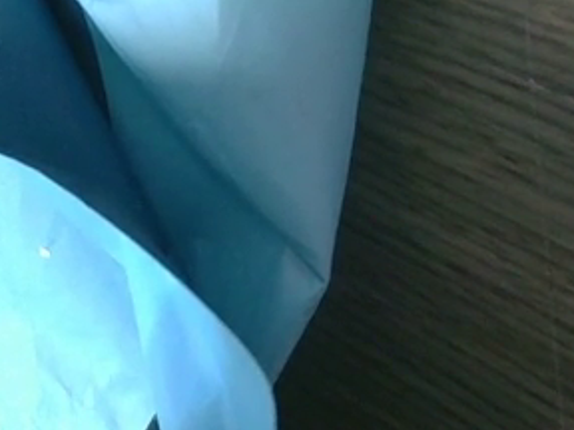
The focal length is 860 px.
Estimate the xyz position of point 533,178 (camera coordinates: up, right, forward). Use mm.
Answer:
(4, 28, 104)

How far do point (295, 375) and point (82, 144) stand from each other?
5.2 centimetres

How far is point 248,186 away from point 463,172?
2.7 cm

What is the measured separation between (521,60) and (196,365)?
51mm

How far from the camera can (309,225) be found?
10.9cm

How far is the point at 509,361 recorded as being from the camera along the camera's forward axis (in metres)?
0.110

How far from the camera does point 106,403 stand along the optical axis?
0.468ft

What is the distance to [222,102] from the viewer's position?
10.1 cm

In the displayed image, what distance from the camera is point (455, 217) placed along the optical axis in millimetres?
112

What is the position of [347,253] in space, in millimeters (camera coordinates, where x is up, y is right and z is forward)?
(-6, 8, 125)

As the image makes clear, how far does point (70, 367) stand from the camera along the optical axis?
0.144 metres

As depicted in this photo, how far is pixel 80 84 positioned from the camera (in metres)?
0.111

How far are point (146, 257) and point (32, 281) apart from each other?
0.049 metres

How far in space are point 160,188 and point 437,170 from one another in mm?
35

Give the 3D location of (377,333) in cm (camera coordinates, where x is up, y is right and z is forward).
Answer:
(-1.7, 1.3, 12.4)

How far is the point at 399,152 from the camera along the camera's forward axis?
115mm

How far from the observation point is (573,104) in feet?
0.324
